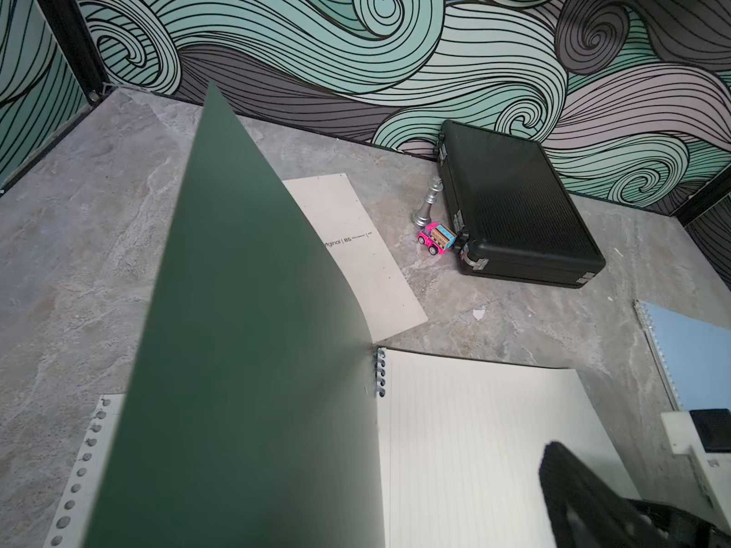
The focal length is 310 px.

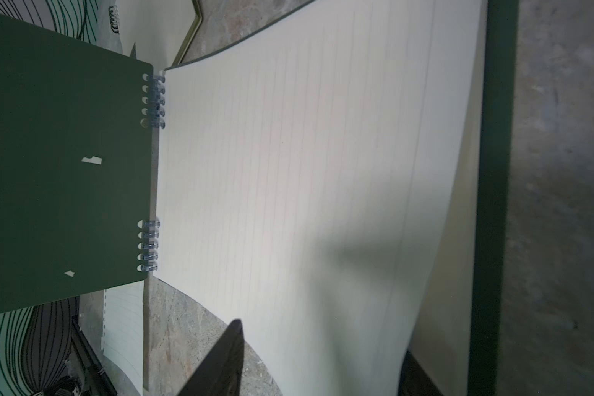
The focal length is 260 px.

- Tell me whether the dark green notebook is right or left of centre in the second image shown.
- Left
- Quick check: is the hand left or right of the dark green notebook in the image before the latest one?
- Right
